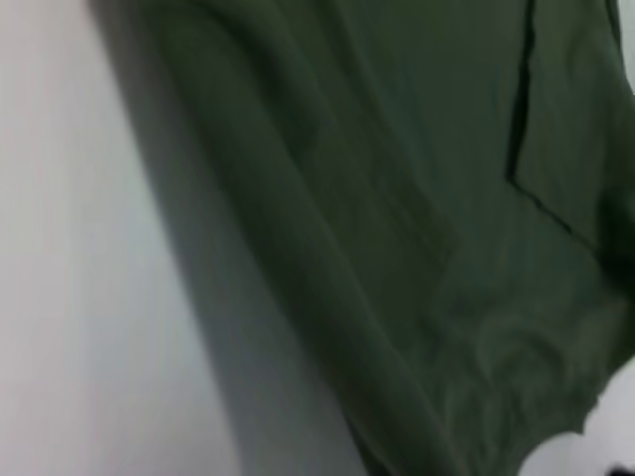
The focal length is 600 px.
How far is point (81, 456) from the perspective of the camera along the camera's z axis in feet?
0.734

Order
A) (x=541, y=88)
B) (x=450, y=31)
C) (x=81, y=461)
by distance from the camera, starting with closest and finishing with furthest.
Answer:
(x=81, y=461) → (x=450, y=31) → (x=541, y=88)

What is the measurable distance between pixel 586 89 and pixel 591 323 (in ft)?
0.579

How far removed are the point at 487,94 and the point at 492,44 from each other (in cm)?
3.4

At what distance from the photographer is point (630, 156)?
0.464 m

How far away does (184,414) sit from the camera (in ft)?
0.834

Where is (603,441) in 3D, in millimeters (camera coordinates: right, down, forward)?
(223, 153, 465)

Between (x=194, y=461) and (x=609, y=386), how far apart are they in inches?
14.51

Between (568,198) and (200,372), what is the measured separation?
0.294m

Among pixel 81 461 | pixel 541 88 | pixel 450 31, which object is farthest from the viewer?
pixel 541 88

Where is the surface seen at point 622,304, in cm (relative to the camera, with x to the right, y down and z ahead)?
(24.8, 5.0, 48.6)

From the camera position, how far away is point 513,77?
0.387 metres

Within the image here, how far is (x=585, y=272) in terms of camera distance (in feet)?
1.489

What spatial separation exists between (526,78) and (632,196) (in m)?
0.135

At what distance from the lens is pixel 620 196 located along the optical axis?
0.460m

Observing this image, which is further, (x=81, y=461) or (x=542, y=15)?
(x=542, y=15)

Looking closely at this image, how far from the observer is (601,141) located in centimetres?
46.6

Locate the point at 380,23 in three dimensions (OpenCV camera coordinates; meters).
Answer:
(0.033, -0.106, 0.294)

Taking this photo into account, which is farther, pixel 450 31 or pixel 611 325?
pixel 611 325

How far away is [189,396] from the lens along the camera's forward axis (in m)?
0.257

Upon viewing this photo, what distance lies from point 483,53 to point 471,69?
19 millimetres

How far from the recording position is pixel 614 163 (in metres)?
0.464
